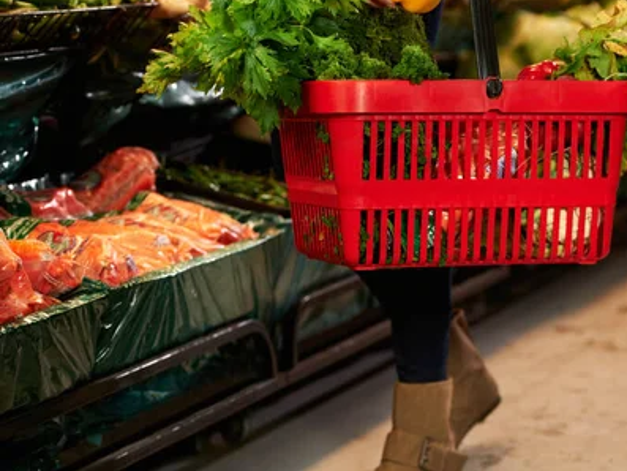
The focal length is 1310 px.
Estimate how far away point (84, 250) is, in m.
2.459
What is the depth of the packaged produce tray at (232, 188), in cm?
313.7
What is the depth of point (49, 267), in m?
2.297
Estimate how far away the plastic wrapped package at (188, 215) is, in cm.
283.8
